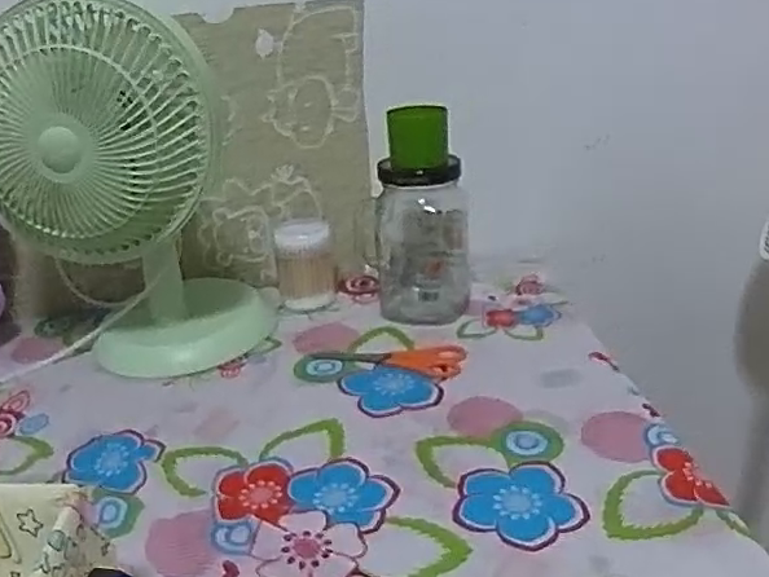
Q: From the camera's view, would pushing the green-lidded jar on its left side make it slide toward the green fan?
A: No
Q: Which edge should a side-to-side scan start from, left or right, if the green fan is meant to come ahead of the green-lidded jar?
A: Left
